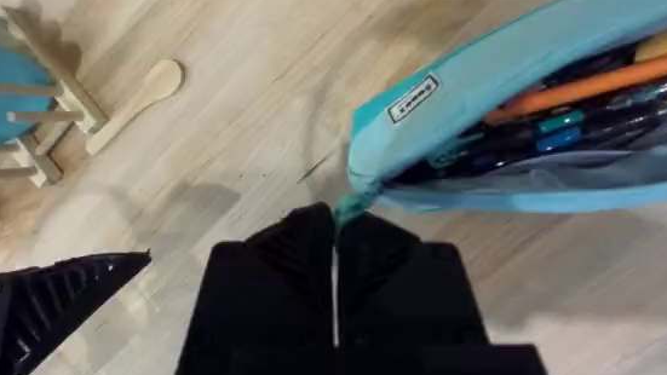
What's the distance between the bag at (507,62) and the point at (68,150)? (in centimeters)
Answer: 34.9
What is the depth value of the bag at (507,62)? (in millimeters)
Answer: 229
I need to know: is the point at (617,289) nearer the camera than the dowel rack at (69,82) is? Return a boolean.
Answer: True
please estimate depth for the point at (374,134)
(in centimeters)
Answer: 26.9
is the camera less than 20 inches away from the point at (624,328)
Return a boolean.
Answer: True
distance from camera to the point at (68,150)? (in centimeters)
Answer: 37.4
